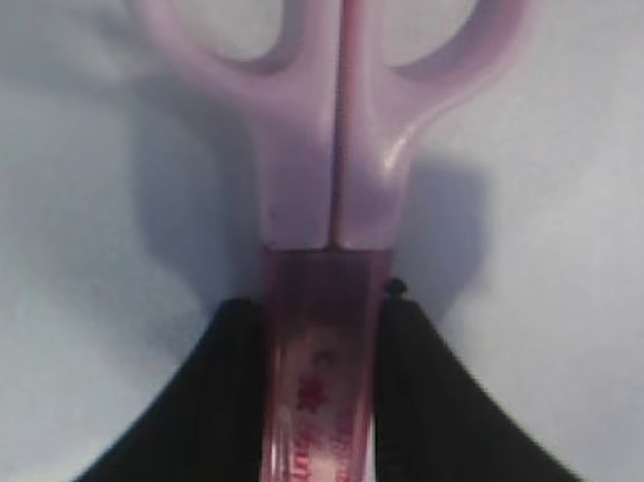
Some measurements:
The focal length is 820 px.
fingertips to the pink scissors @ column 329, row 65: 2 inches
